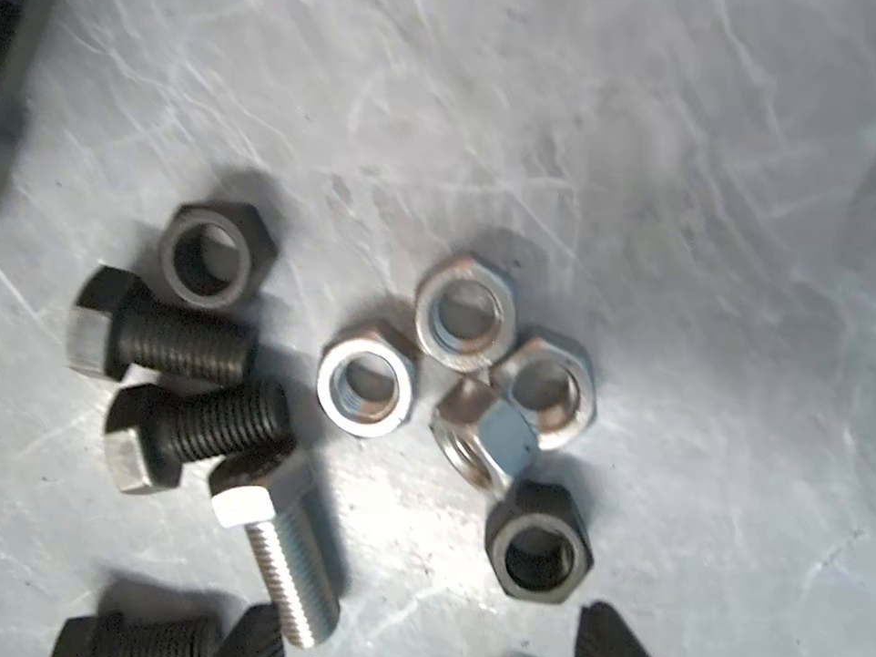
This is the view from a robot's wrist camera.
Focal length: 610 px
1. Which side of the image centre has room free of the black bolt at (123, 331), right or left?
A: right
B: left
A
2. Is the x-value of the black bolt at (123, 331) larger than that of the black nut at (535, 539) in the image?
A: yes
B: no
B
